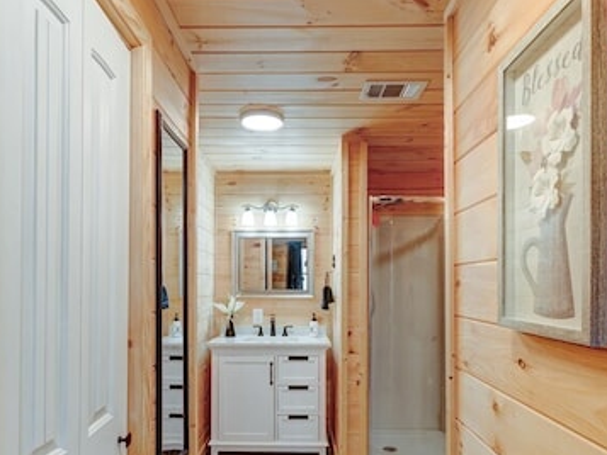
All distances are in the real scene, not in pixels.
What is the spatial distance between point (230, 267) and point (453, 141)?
119 inches

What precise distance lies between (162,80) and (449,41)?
1021 mm

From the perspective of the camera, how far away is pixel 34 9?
1.09 meters

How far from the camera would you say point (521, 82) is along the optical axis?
4.21 ft

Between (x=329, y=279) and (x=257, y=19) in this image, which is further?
(x=329, y=279)

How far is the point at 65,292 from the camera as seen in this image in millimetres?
1191

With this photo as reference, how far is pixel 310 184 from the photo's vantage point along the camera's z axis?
15.4 feet

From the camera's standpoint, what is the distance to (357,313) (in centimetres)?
357

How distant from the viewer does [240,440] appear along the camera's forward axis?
12.9 ft

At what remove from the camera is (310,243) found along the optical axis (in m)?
4.63

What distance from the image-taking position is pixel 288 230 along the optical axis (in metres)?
4.64

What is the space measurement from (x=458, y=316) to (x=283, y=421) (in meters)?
2.56

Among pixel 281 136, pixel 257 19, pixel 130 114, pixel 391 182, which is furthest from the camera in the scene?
pixel 391 182

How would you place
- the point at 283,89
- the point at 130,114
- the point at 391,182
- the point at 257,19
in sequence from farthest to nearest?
the point at 391,182 → the point at 283,89 → the point at 257,19 → the point at 130,114

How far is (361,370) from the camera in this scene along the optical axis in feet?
11.5

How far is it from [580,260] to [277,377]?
3.28 meters

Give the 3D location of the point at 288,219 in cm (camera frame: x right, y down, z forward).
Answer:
(-13, -5, 463)

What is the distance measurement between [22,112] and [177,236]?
123 centimetres

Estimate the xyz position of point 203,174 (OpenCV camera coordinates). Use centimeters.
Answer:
(-76, -39, 413)

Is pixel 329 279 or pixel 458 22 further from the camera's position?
pixel 329 279

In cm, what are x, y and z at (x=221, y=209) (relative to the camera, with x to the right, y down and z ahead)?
(-70, -14, 466)

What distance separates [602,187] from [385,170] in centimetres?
341

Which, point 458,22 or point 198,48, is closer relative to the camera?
point 458,22
